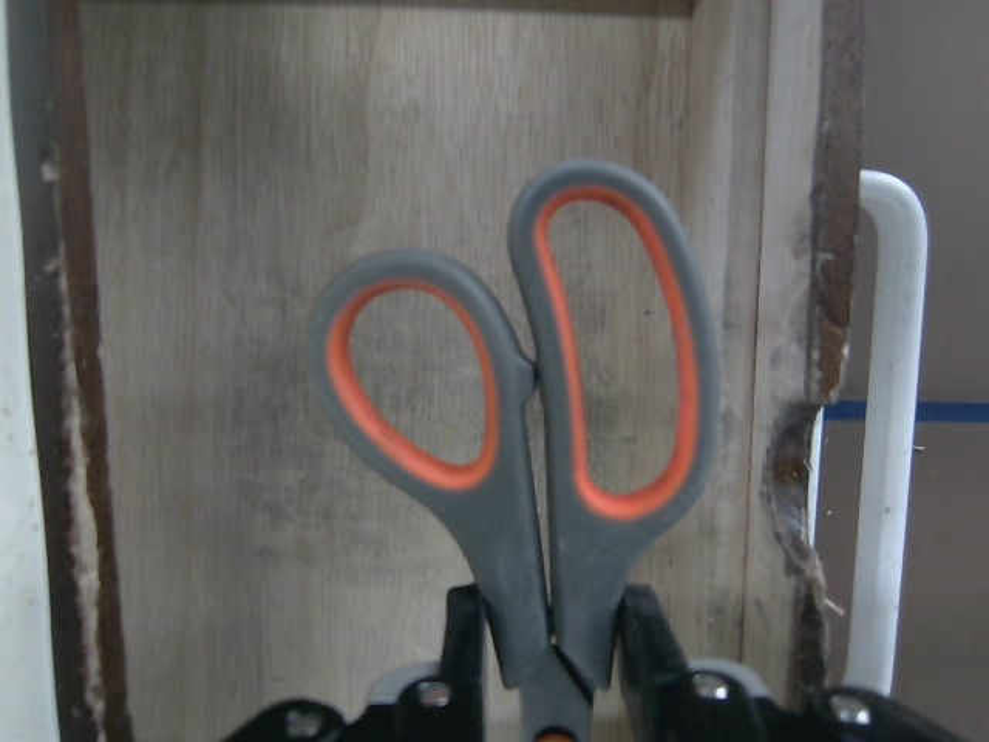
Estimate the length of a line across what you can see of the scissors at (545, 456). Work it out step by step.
Actual size ≈ 6.9 cm
Opposite edges: (441, 519), (714, 356)
Apparent size = √((714 - 441)² + (519 - 356)²) = 318 px
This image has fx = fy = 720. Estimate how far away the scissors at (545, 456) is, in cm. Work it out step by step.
Distance from the camera = focal length × actual size / apparent size = 720 × 6.9 / 318 = 15.6 cm
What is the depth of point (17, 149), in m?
0.140
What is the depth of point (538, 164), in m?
0.227
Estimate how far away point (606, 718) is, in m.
0.191
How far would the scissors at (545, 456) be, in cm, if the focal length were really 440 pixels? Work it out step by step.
Distance from the camera = focal length × actual size / apparent size = 440 × 6.9 / 318 = 9.5 cm
